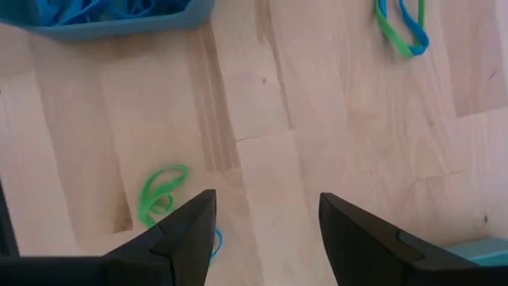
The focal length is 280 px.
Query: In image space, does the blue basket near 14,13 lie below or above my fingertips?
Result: In the shot, the blue basket near 14,13 is above the fingertips.
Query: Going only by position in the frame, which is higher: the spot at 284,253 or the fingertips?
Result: The fingertips are higher in the frame.
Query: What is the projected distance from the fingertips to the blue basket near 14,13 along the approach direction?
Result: Something like 0.107 m.
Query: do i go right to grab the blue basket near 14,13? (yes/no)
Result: no
